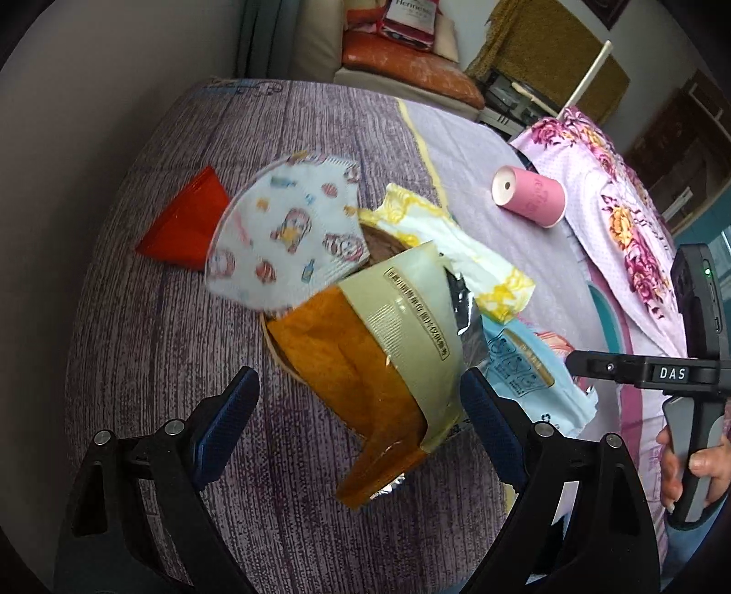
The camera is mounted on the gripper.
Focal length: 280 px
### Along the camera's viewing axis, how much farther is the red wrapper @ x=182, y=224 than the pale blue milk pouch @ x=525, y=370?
Close to 4.0 cm.

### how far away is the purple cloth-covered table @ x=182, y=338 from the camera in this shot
I'd estimate 15.5 cm.

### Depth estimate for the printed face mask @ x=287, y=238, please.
Roughly 16.0 cm from the viewpoint.

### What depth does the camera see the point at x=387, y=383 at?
Somewhere near 10.9 cm.

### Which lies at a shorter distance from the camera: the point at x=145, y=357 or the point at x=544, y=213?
The point at x=145, y=357.

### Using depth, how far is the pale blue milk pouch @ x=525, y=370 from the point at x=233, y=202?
They're about 19.2 cm apart.

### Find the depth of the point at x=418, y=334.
The camera is 11.2 cm from the point at x=418, y=334.

